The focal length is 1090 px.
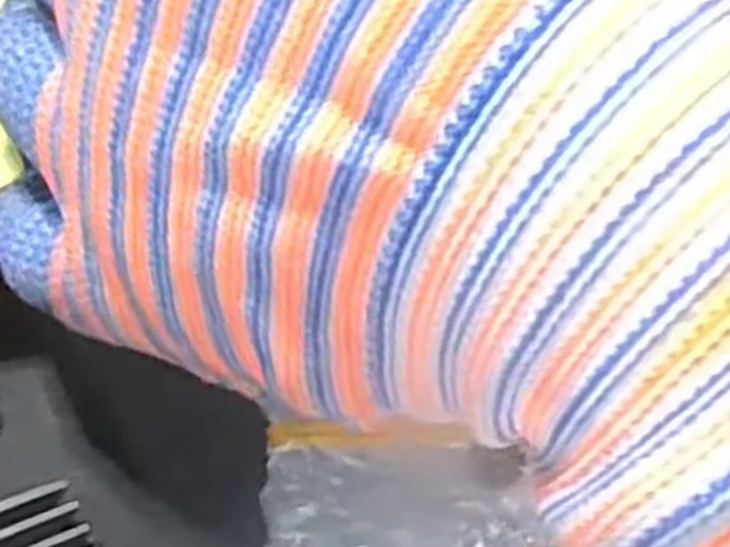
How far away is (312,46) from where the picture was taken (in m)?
0.116

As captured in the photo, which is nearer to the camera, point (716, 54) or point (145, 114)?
point (716, 54)

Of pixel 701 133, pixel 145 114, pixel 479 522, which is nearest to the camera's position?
pixel 701 133

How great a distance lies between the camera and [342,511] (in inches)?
6.20

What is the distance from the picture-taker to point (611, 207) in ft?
0.357

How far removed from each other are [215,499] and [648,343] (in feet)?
0.319

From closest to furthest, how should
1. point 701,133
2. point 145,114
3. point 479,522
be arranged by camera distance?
point 701,133
point 145,114
point 479,522

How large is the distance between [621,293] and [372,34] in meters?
0.037

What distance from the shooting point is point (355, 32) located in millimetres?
114

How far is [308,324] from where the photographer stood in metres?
0.132

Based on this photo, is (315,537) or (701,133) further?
(315,537)

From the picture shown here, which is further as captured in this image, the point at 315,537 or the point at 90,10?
the point at 315,537

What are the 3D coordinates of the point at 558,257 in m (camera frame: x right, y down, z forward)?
(0.020, -0.002, 0.113)

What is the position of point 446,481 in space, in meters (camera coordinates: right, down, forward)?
(0.012, 0.030, 0.155)

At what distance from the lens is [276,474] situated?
0.160 metres

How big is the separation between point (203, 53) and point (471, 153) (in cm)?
3.3

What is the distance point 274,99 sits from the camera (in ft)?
0.390

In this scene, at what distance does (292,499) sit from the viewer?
0.520ft

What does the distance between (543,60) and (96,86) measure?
0.057 m

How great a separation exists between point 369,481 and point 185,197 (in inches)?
2.07

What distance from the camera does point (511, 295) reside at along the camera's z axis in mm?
117

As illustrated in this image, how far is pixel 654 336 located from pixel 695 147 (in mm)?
19

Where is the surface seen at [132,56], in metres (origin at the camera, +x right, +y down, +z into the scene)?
(-0.027, -0.025, 0.129)
